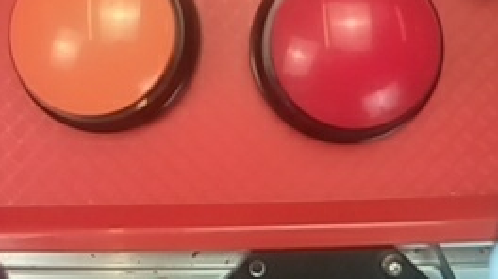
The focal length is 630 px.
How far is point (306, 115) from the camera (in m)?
0.272
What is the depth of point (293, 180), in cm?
29.2
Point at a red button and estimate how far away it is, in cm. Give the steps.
Position in the image: (349, 46)
Edge pixels: (253, 48), (442, 48)
Apparent size = 442 - 253 = 189 px
True size ≈ 8.3 cm
Depth = focal length · true size / apparent size = 630 · 8.3 / 189 = 27.7 cm
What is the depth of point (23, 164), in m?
0.294
